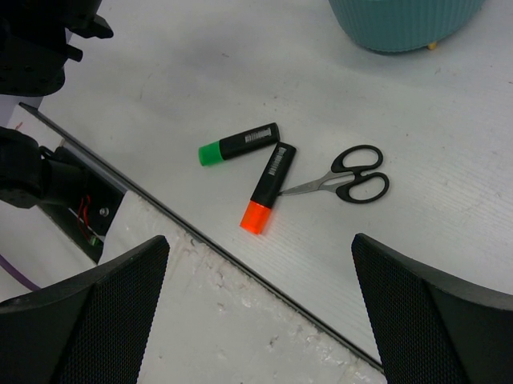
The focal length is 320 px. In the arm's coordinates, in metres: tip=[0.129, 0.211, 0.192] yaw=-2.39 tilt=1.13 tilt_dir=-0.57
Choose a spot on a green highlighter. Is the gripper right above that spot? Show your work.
Green highlighter: pixel (238, 144)
Going straight down, the gripper lands at: (347, 246)
Error right in the image ≈ -0.117 m
Error up in the image ≈ 0.119 m
Image right, in the arm's axes = (cos(yaw), sin(yaw)) = (cos(-2.39), sin(-2.39)) = (-0.731, -0.683)
Image up, in the arm's axes = (-sin(yaw), cos(yaw)) = (0.683, -0.731)
Move = error right × image right + error up × image up = -0.117 × (-0.731, -0.683) + 0.119 × (0.683, -0.731) = (0.167, -0.007) m
Goal = tip + move = (0.129, 0.211) + (0.167, -0.007) = (0.296, 0.204) m
Distance to move = √(0.167² + (-0.007)²) = 0.167 m
Lined up (within 0.02 m)? 0.167 ≥ 0.02, so no
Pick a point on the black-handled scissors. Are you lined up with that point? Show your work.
Black-handled scissors: pixel (345, 179)
Going straight down, the gripper lands at: (347, 246)
Error right in the image ≈ 0.000 m
Error up in the image ≈ 0.067 m
Image right, in the arm's axes = (cos(yaw), sin(yaw)) = (cos(-2.39), sin(-2.39)) = (-0.731, -0.683)
Image up, in the arm's axes = (-sin(yaw), cos(yaw)) = (0.683, -0.731)
Move = error right × image right + error up × image up = 0.000 × (-0.731, -0.683) + 0.067 × (0.683, -0.731) = (0.046, -0.049) m
Goal = tip + move = (0.129, 0.211) + (0.046, -0.049) = (0.175, 0.162) m
Distance to move = √(0.046² + (-0.049)²) = 0.067 m
Lined up (within 0.02 m)? 0.067 ≥ 0.02, so no
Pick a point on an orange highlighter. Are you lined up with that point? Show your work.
Orange highlighter: pixel (268, 187)
Going straight down, the gripper lands at: (347, 246)
Error right in the image ≈ -0.079 m
Error up in the image ≈ 0.065 m
Image right, in the arm's axes = (cos(yaw), sin(yaw)) = (cos(-2.39), sin(-2.39)) = (-0.731, -0.683)
Image up, in the arm's axes = (-sin(yaw), cos(yaw)) = (0.683, -0.731)
Move = error right × image right + error up × image up = -0.079 × (-0.731, -0.683) + 0.065 × (0.683, -0.731) = (0.102, 0.006) m
Goal = tip + move = (0.129, 0.211) + (0.102, 0.006) = (0.231, 0.217) m
Distance to move = √(0.102² + 0.006²) = 0.102 m
Lined up (within 0.02 m)? 0.102 ≥ 0.02, so no
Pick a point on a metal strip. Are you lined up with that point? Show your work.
Metal strip: pixel (166, 210)
Going straight down, the gripper lands at: (347, 246)
Error right in the image ≈ -0.236 m
Error up in the image ≈ 0.052 m
Image right, in the arm's axes = (cos(yaw), sin(yaw)) = (cos(-2.39), sin(-2.39)) = (-0.731, -0.683)
Image up, in the arm's axes = (-sin(yaw), cos(yaw)) = (0.683, -0.731)
Move = error right × image right + error up × image up = -0.236 × (-0.731, -0.683) + 0.052 × (0.683, -0.731) = (0.208, 0.123) m
Goal = tip + move = (0.129, 0.211) + (0.208, 0.123) = (0.337, 0.334) m
Distance to move = √(0.208² + 0.123²) = 0.242 m
Lined up (within 0.02 m)? 0.242 ≥ 0.02, so no
